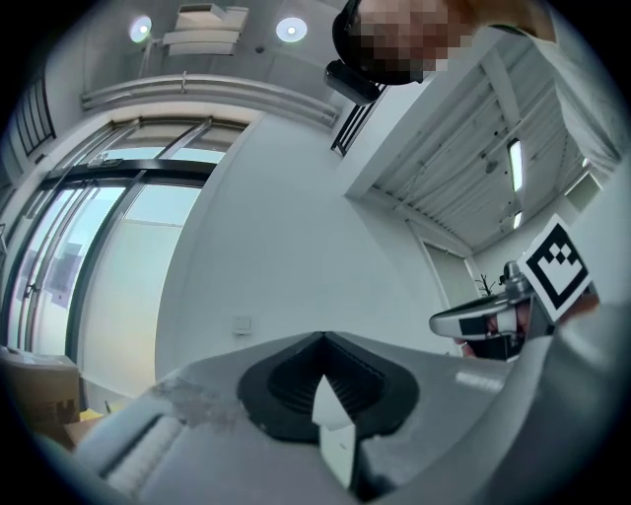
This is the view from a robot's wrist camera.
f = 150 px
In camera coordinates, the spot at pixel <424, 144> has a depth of 1.121 m.
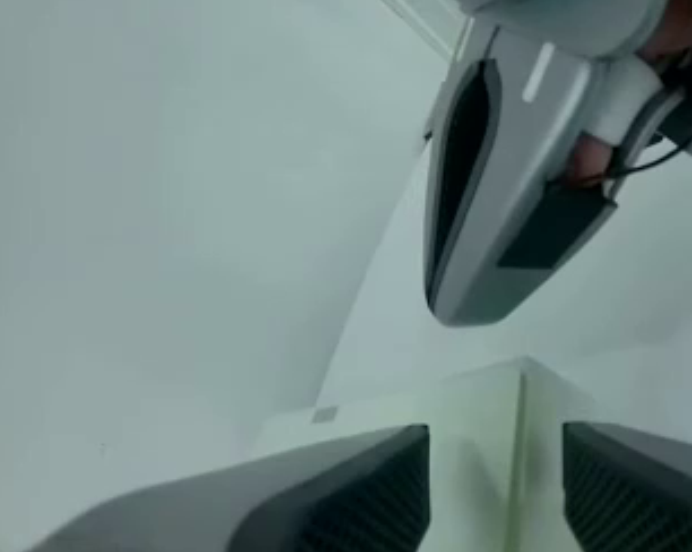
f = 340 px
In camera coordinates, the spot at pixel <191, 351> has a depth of 0.466 m.
